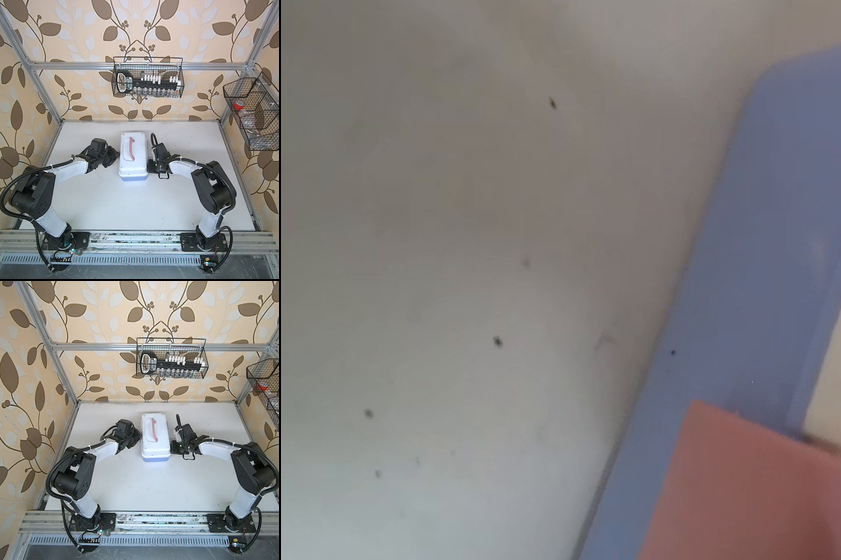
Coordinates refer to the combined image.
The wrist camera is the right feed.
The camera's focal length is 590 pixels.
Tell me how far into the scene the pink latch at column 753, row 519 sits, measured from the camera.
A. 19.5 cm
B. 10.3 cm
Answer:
B
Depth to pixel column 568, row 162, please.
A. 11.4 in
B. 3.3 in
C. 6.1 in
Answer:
C
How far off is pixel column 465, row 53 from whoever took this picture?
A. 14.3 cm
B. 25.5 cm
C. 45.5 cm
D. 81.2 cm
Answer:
A
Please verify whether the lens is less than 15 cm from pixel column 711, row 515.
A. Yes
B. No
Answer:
A
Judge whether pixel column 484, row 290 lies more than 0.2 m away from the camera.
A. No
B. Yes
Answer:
A
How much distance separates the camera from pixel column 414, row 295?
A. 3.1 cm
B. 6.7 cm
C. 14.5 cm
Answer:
C
